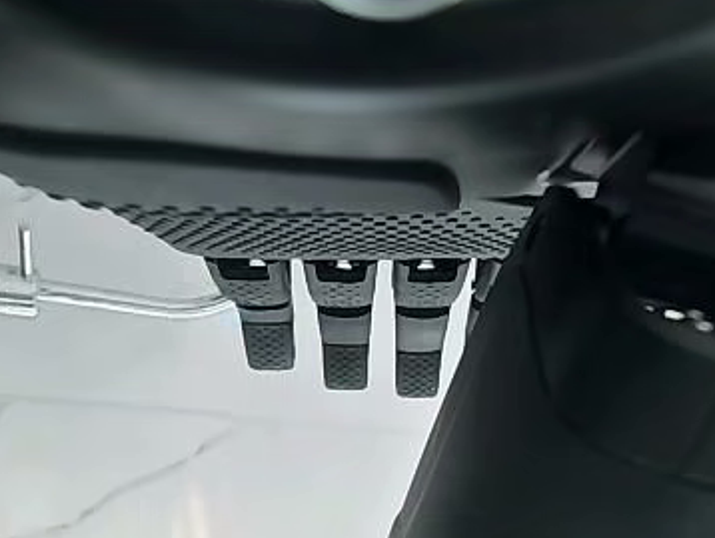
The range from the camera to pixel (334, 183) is 6.6 cm.
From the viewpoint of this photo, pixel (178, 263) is 66.4 cm away.
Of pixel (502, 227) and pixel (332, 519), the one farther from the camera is pixel (332, 519).
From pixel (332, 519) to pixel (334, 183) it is 78.3 cm.
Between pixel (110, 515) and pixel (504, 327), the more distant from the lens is pixel (110, 515).
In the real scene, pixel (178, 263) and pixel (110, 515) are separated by 29.8 cm, point to point.
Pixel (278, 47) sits 5.2 cm from the camera.
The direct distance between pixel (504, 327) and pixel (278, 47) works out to 3.1 cm.
